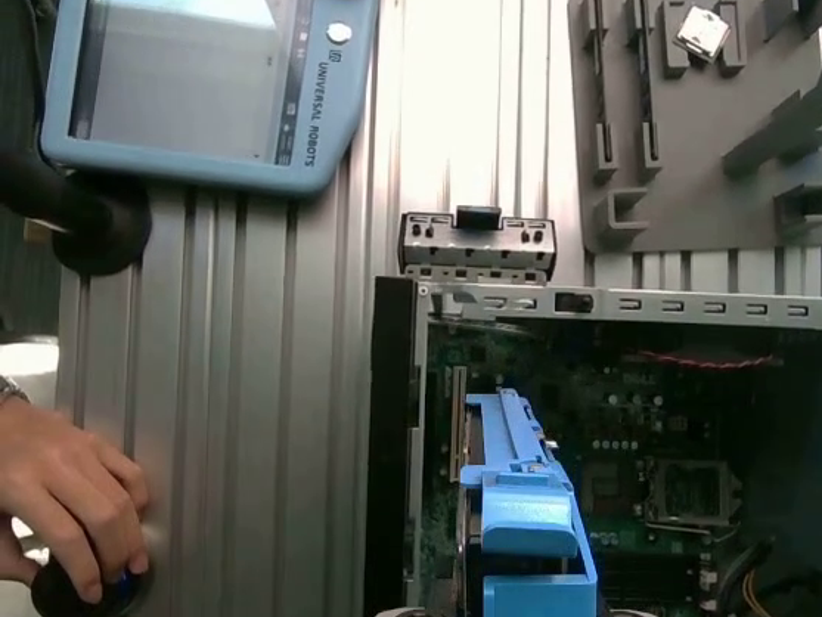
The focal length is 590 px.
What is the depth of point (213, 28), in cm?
43.5
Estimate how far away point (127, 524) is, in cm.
41.1
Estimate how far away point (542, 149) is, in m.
0.473
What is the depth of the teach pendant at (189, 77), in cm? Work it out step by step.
Actual size ~ 22.3 cm
Edge pixels: (52, 62), (360, 96)
Apparent size = sqrt((360 - 52)**2 + (96 - 62)**2) = 310 px
Depth = focal length * actual size / apparent size = 590 * 22.3 / 310 = 42.4 cm
